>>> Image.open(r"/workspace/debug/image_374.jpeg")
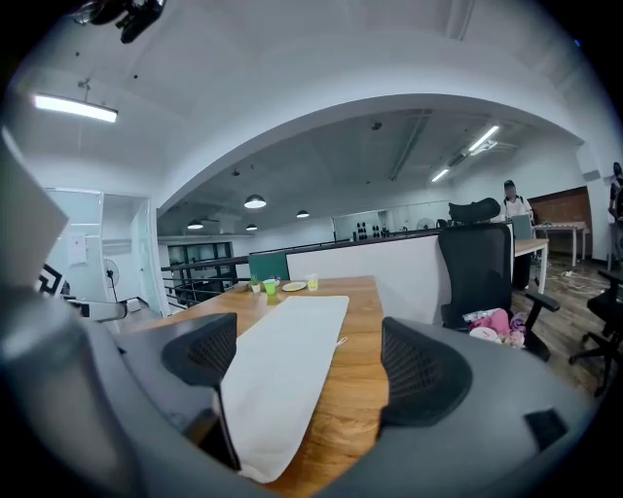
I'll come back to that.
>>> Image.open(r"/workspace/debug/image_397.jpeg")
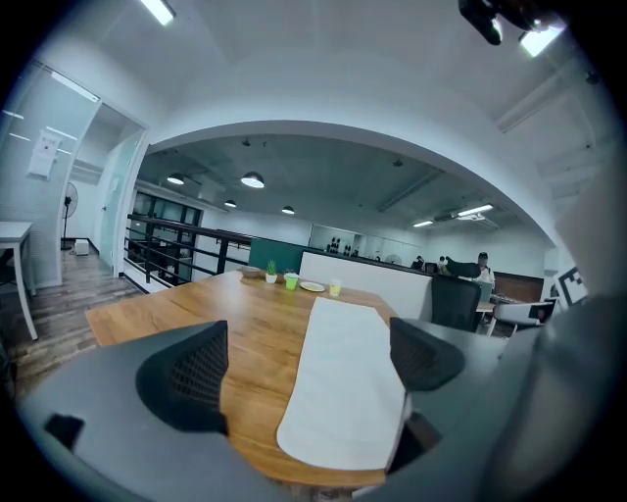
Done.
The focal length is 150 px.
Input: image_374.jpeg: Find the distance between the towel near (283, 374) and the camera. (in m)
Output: 0.26
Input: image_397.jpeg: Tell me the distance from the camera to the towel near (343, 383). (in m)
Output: 0.24
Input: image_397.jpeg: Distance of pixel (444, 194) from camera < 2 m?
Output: nope
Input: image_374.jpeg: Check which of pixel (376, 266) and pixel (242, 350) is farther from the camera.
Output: pixel (376, 266)
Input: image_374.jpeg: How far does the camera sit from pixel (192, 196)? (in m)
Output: 3.91
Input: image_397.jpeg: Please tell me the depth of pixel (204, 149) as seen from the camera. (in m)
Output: 3.07
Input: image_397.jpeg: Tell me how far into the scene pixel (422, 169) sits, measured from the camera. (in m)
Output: 2.71
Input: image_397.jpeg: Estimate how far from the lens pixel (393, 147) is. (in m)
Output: 1.20
